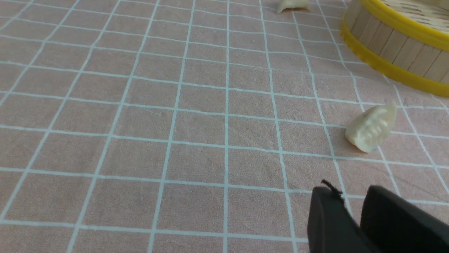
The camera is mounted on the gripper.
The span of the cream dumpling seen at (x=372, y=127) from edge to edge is 3 cm.
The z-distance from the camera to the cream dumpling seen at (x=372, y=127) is 30 cm.
